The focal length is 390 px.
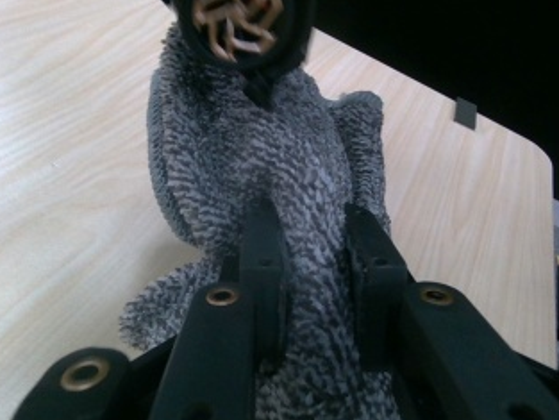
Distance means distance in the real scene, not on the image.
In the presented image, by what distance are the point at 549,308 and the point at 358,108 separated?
0.193 metres

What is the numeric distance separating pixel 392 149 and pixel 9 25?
287 mm

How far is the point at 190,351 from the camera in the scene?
0.057m

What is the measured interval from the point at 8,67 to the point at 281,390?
265 mm

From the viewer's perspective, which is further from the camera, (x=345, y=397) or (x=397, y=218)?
(x=397, y=218)

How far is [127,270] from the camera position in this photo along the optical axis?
17.5 centimetres

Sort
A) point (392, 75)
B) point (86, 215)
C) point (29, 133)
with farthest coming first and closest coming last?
point (392, 75) > point (29, 133) > point (86, 215)

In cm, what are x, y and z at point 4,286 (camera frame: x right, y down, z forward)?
(-11.3, 3.1, 15.5)

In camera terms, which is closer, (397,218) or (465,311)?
(465,311)

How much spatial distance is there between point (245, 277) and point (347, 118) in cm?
7.8

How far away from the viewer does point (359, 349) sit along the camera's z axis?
79mm

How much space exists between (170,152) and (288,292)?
4.6 cm

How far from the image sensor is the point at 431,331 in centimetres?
6.1

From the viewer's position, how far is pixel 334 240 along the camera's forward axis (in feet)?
0.294

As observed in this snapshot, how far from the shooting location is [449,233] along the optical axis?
25.4 cm

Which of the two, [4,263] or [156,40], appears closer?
[4,263]

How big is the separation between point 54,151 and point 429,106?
12.16 inches

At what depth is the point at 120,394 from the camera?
5.5 centimetres

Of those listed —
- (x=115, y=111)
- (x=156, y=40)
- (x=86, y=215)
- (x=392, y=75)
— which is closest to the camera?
(x=86, y=215)

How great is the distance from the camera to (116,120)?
234mm

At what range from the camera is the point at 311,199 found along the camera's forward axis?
92mm

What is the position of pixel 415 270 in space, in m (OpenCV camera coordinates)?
(0.078, 0.035, 0.225)

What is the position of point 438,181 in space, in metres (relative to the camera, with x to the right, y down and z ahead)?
(0.117, -0.021, 0.289)
